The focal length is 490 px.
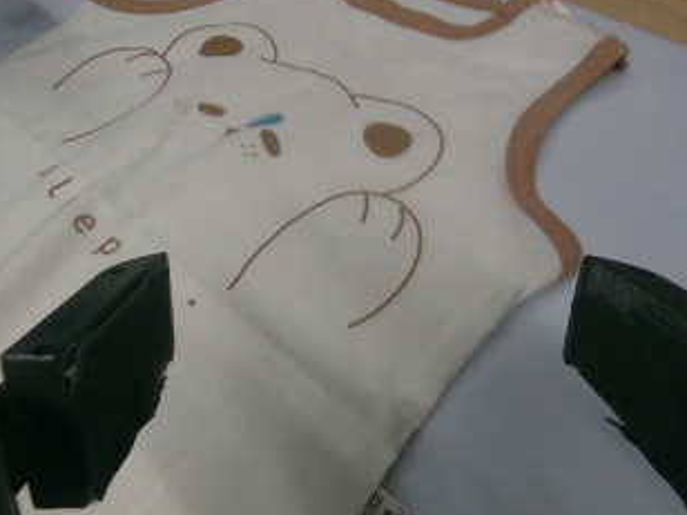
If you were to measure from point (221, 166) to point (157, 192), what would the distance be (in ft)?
0.091

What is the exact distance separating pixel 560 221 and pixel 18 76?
0.860 feet

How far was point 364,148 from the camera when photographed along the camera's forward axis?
0.202m

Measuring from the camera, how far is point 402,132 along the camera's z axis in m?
0.207

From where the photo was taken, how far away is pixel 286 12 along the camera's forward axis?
0.267 m

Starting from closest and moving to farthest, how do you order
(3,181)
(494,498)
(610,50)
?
(494,498)
(3,181)
(610,50)

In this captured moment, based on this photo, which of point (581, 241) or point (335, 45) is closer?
point (581, 241)

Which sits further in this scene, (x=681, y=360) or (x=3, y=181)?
(x=3, y=181)

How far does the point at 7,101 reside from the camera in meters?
0.224

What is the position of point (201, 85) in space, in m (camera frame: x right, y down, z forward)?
(-0.068, -0.083, 0.229)

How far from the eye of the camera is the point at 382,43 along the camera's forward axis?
247 millimetres

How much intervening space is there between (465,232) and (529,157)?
50 mm

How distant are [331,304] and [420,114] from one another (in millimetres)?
102

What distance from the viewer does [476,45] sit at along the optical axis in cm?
24.5

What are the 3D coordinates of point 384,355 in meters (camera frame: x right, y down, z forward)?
(0.012, 0.030, 0.148)

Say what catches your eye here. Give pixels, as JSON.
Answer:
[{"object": "small tag", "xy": [382, 509]}]

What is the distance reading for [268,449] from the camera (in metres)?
0.132

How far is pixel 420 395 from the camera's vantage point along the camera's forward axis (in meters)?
0.141
